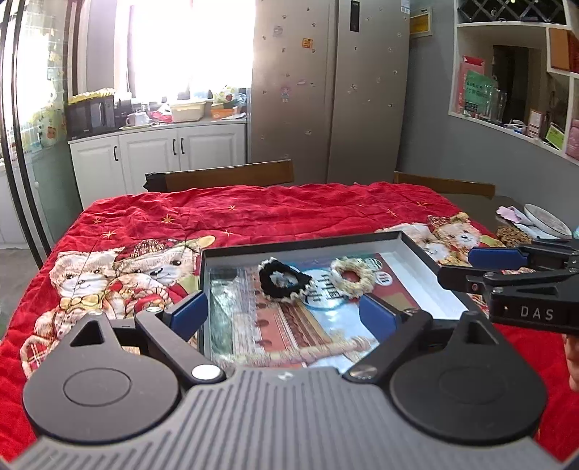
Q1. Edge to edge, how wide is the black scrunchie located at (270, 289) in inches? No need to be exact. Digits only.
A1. 2

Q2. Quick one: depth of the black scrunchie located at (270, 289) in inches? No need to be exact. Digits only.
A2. 13

